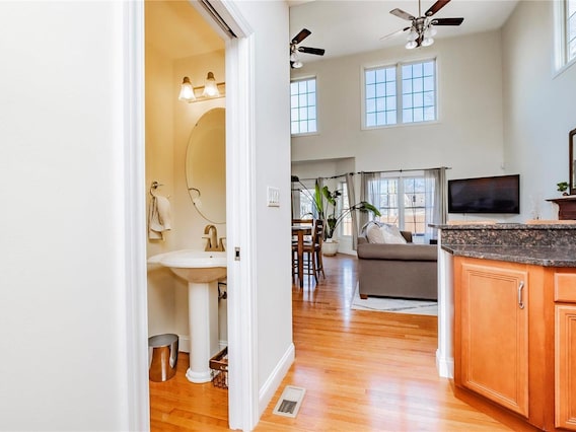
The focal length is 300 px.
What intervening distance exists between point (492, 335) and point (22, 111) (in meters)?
2.10

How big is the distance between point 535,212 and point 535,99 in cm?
192

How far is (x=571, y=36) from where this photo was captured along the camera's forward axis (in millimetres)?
4414

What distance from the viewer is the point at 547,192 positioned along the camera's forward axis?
16.7 feet

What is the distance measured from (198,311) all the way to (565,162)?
216 inches

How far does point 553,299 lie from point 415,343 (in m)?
1.40

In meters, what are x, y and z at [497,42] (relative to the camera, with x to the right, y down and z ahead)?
(4.52, -3.76, 6.76)

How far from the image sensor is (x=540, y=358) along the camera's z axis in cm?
145

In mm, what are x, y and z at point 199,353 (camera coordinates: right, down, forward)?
(-609, 939, 2041)

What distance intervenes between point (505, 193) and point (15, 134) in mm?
7458

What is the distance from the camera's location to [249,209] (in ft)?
5.09

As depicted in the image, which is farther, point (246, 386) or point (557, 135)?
point (557, 135)

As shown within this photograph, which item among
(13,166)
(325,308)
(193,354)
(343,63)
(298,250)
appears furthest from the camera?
(343,63)

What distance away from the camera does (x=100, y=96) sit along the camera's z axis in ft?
2.31

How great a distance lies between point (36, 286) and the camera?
0.57 metres

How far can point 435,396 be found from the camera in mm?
1874

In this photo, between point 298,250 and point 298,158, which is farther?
point 298,158

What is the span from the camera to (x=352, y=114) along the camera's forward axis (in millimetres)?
7722

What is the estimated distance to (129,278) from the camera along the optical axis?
29.8 inches

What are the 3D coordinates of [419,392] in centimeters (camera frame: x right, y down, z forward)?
(80, 109, 190)

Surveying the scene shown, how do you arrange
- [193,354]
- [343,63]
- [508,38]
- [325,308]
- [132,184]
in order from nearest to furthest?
[132,184]
[193,354]
[325,308]
[508,38]
[343,63]

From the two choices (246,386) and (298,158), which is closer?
(246,386)

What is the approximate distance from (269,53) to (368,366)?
2.25 m
